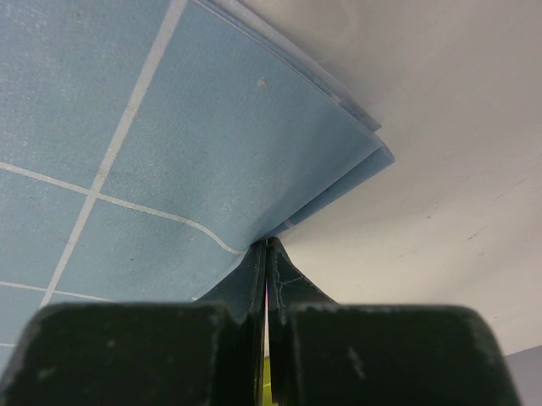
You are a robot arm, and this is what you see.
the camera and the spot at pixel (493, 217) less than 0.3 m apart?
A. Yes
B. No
A
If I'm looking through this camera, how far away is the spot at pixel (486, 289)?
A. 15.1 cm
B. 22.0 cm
B
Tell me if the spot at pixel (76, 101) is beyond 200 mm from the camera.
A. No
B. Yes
A
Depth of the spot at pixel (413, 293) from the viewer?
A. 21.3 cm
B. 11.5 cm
A
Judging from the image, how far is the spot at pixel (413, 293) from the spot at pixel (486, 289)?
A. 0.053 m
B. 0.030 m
A
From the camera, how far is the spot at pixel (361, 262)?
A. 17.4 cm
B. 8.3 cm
A
